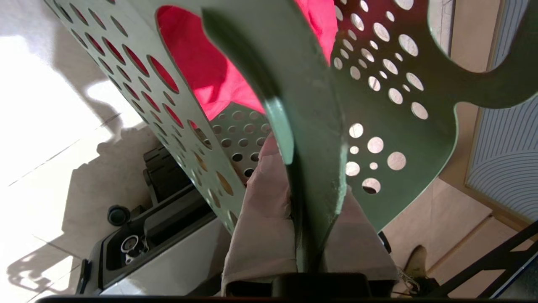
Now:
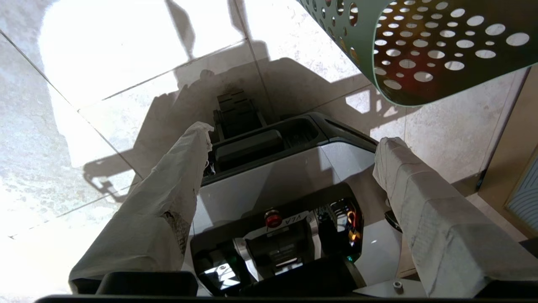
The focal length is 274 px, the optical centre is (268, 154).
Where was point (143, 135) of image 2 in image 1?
[70, 213]
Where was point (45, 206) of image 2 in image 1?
out of view
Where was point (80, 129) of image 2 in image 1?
out of view
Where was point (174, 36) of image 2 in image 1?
[78, 101]
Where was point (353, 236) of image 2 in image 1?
hidden
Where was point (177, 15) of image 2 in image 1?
[75, 79]
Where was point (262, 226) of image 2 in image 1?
hidden
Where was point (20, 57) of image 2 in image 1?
out of view
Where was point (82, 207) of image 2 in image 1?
out of view
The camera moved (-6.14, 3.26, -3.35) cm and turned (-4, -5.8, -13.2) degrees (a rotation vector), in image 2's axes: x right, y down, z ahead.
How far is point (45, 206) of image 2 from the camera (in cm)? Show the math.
In image 1: out of view, so can't triangulate
Depth by eye ≈ 57.8 cm
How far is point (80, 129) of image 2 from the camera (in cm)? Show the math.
In image 1: out of view, so can't triangulate
Depth by eye ≈ 51.6 cm
